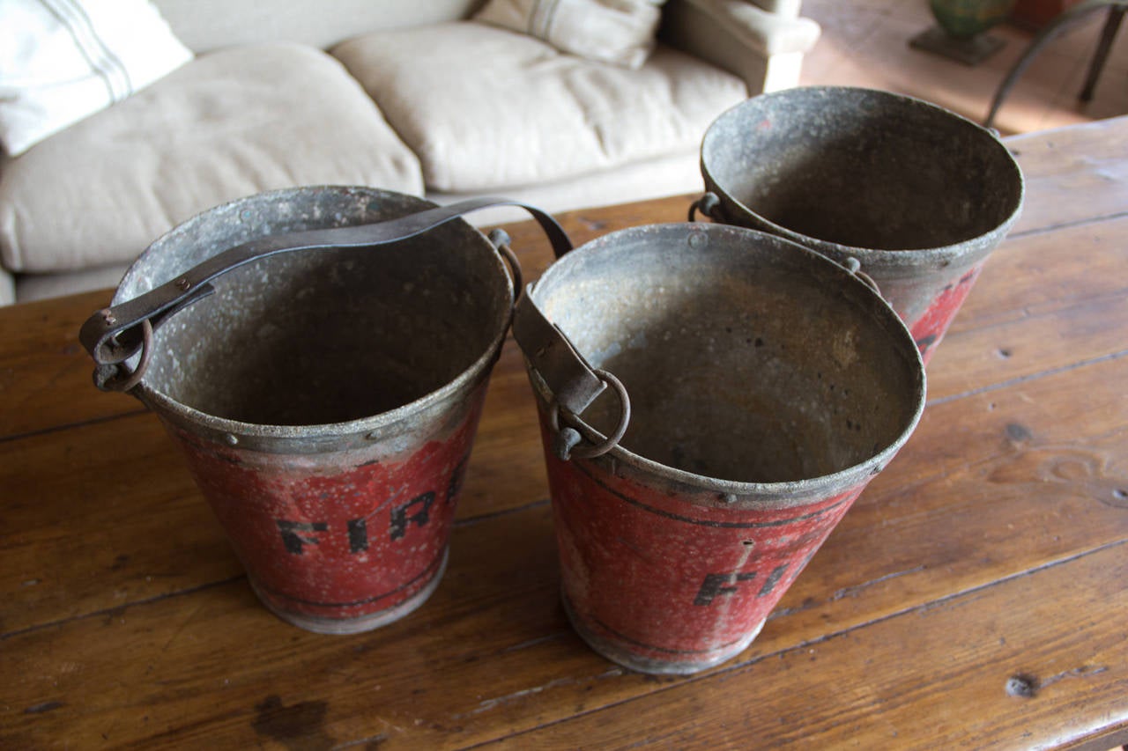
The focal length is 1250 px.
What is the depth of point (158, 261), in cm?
94.4
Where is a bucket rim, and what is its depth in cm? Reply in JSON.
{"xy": [742, 486], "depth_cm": 79.6}
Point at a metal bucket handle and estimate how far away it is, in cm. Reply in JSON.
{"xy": [194, 282], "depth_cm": 83.2}
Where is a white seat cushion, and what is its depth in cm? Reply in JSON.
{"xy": [528, 103], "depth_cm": 188.9}
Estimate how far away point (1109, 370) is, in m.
1.276
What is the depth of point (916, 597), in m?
1.066
